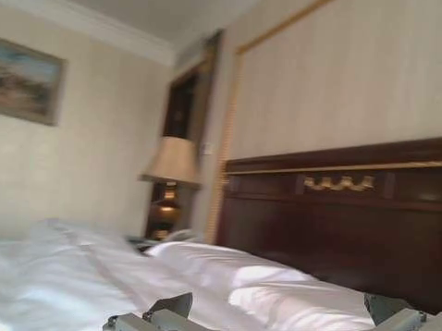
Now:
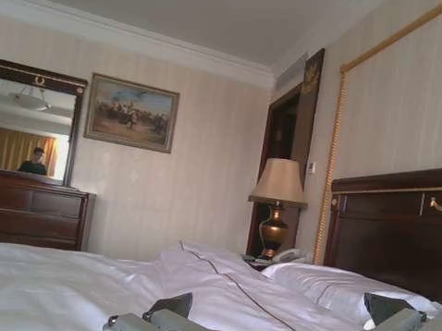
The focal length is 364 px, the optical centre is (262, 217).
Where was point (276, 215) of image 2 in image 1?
[167, 196]
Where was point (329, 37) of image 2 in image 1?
[226, 19]
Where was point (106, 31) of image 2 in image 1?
out of view
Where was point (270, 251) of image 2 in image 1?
[161, 233]
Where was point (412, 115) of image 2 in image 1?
[297, 100]
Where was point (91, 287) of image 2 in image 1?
out of view
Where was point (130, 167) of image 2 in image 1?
[4, 139]
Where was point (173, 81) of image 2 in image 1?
[59, 46]
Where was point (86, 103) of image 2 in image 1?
out of view
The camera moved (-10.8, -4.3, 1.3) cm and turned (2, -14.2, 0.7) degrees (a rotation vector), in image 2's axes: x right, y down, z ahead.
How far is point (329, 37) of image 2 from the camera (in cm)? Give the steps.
Match in image 1: (226, 19)
Lens distortion: small
With the camera's turn undone = (226, 19) rotated by (-2, 14.2, -0.7) degrees = (314, 34)
Shift in x = 314 - 329 = -15 px
Pixels from centre = 314 - 262 = 52 px
Depth = (focal length * move right - pixels from centre * move ahead) / shift = (364 * (-10.8) - 52 * 1.3) / (-15) = (-3931.2 - 67.6) / (-15) = -3998.8 / (-15) = 266.6 cm
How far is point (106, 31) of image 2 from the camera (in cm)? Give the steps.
Match in image 1: out of view, so can't triangulate
Estimated depth ≈ 329.3 cm
